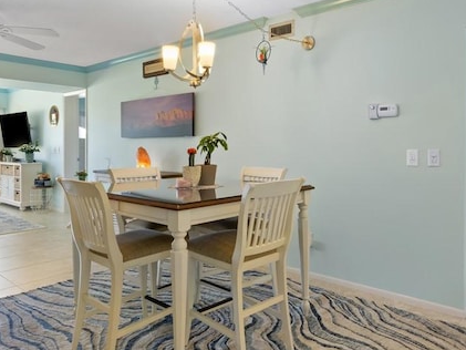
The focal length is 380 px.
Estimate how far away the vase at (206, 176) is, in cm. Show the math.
Opposite edges: (207, 163), (207, 186)
Real size ≈ 15.4 cm
Apparent size = 186 − 163 = 23 px
Distance from the camera = focal length × real size ÷ apparent size = 380 × 15.4 ÷ 23 = 254.4 cm
